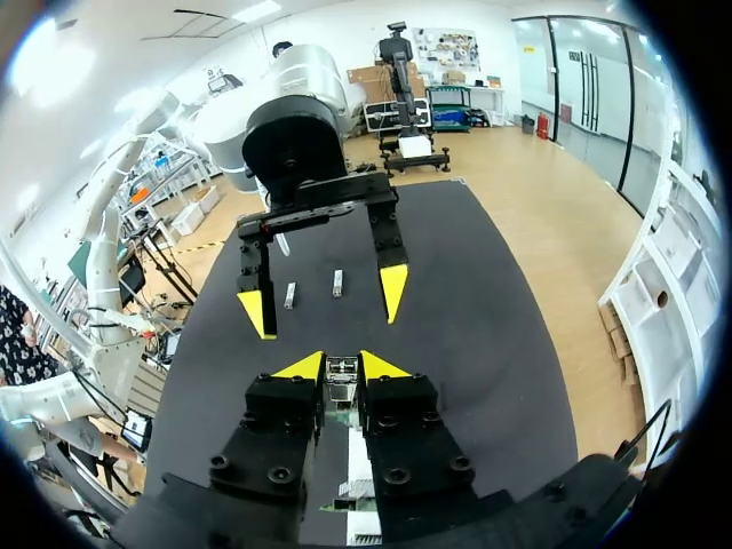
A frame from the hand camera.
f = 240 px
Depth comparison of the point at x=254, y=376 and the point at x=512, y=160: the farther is the point at x=512, y=160.
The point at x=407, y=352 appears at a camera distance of 314 millimetres.
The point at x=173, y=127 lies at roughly 374 millimetres from the camera.
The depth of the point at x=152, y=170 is 3103 millimetres.
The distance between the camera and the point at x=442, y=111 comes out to 2798 millimetres.
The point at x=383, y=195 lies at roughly 172 millimetres from the camera.
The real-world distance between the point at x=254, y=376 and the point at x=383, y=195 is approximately 326 millimetres.
